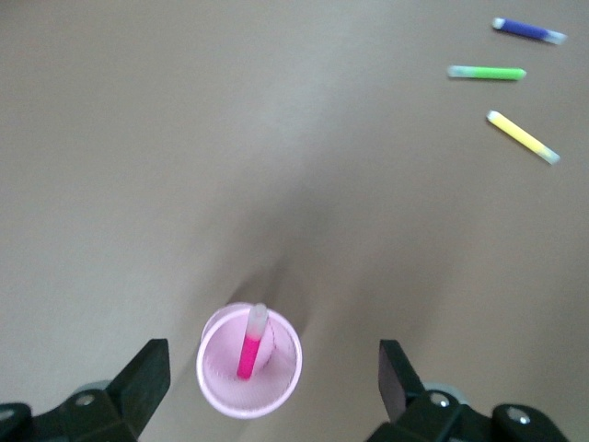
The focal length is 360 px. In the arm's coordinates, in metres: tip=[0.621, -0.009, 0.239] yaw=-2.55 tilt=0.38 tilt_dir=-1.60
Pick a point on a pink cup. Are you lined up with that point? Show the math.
Pink cup: pixel (242, 400)
Going straight down, the gripper lands at: (245, 334)
Gap right in the picture ~ -0.001 m
Gap up in the picture ~ -0.059 m
Picture right, in the arm's axes = (cos(yaw), sin(yaw)) = (cos(-2.55), sin(-2.55)) = (-0.830, -0.558)
Picture up, in the arm's axes = (-sin(yaw), cos(yaw)) = (0.558, -0.830)
Move = gap right * picture right + gap up * picture up = -0.001 * (-0.830, -0.558) + (-0.059) * (0.558, -0.830) = (-0.032, 0.050) m
New position = tip + move = (0.621, -0.009) + (-0.032, 0.050) = (0.589, 0.041) m
Distance to move = sqrt((-0.032)**2 + 0.050**2) = 0.059 m
Lined up (within 0.02 m)? 0.059 >= 0.02, so no
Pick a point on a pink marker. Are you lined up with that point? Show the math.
Pink marker: pixel (259, 313)
Going straight down, the gripper lands at: (245, 334)
Gap right in the picture ~ 0.009 m
Gap up in the picture ~ 0.018 m
Picture right, in the arm's axes = (cos(yaw), sin(yaw)) = (cos(-2.55), sin(-2.55)) = (-0.830, -0.558)
Picture up, in the arm's axes = (-sin(yaw), cos(yaw)) = (0.558, -0.830)
Move = gap right * picture right + gap up * picture up = 0.009 * (-0.830, -0.558) + 0.018 * (0.558, -0.830) = (0.003, -0.020) m
New position = tip + move = (0.621, -0.009) + (0.003, -0.020) = (0.624, -0.029) m
Distance to move = sqrt(0.003**2 + (-0.020)**2) = 0.02022 m
Lined up (within 0.02 m)? 0.02022 >= 0.02, so no
